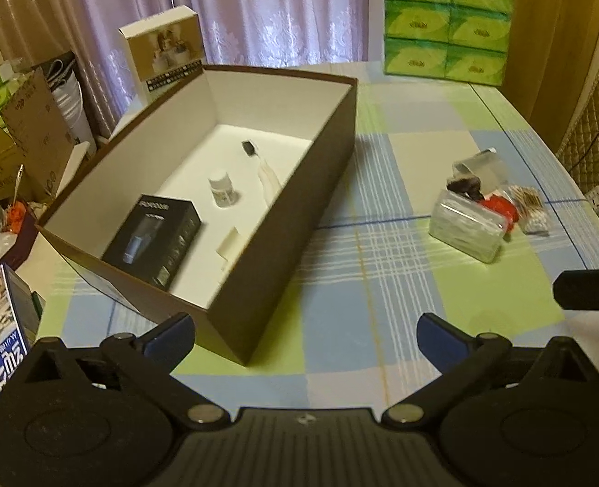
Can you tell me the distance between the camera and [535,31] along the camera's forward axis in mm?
588

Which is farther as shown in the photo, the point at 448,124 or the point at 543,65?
the point at 543,65

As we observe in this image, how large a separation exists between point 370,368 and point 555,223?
1.095 feet

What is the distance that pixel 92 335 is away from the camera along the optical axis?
1.093ft

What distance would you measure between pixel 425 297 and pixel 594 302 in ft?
0.756

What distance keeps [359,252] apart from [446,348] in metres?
0.276

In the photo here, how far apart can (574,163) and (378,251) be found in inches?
33.79

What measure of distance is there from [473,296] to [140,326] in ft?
1.193

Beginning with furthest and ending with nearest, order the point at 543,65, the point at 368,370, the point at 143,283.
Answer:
the point at 543,65
the point at 368,370
the point at 143,283

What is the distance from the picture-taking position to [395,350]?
0.306 m

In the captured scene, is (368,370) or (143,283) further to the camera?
(368,370)

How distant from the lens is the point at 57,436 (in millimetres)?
44

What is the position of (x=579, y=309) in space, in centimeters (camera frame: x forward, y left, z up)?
(12.1, -13.4, -3.3)

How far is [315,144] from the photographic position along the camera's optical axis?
322mm

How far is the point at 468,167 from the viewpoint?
43.0 centimetres

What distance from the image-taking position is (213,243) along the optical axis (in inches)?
15.88

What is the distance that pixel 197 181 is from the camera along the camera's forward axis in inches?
18.54

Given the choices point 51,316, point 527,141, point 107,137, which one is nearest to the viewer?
point 51,316

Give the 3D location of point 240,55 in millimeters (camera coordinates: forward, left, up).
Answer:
(1407, 283, 878)

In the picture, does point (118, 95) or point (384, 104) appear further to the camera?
point (118, 95)

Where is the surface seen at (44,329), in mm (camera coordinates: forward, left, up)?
(339, 328, -113)

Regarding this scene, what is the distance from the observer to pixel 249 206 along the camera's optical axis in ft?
1.427

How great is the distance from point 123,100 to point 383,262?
163.8 cm
